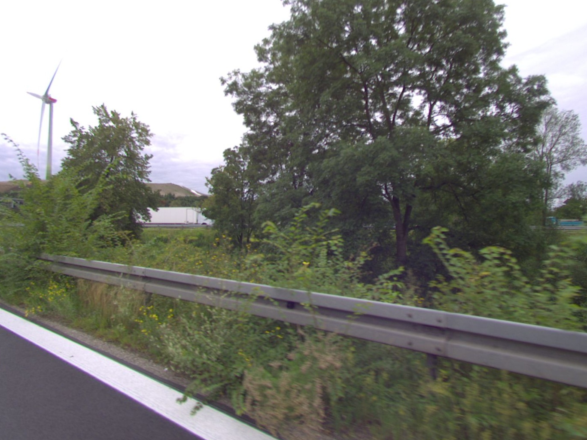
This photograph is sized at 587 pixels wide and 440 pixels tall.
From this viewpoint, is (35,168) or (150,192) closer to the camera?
(35,168)

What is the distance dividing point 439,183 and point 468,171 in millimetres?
1138

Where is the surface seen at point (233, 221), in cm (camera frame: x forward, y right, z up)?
(4419, -613, -12)

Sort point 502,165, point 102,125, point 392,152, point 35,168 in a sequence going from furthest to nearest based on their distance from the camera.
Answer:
point 102,125 → point 502,165 → point 392,152 → point 35,168

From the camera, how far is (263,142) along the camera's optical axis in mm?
27665

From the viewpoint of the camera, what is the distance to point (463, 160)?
14.1 m

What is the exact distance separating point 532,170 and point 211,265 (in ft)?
145

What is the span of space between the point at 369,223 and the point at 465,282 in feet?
17.2

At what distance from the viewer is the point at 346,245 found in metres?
13.6

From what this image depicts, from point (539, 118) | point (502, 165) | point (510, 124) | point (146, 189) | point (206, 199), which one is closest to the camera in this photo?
point (502, 165)

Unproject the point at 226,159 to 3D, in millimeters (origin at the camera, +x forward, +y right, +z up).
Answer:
(44113, -6975, 6122)

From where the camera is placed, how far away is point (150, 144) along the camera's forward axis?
104ft

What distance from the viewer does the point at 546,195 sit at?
44.6 feet

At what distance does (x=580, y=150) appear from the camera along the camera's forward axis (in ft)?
128

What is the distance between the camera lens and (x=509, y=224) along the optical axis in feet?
50.8

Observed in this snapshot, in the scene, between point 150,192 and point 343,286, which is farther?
point 343,286

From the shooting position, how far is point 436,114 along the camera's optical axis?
17630mm

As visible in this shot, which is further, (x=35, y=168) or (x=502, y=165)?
(x=502, y=165)

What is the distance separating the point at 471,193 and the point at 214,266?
135 feet

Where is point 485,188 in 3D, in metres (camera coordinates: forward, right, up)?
(15.00, 6.75, 1.07)

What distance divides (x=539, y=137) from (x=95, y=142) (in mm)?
29581

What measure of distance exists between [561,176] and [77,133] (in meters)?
30.7

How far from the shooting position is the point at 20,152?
801cm
